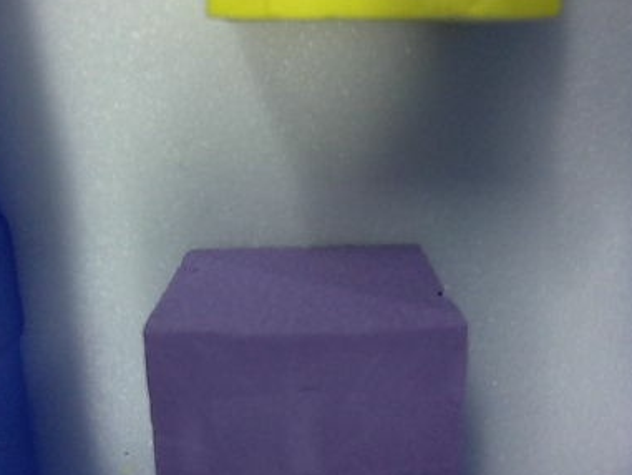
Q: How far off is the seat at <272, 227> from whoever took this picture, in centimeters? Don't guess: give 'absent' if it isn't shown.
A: absent
Q: Point to a purple block. Don't guess: give 'absent' if it isn't shown.
A: <306, 421>
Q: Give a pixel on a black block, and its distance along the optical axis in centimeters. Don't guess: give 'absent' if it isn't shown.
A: absent
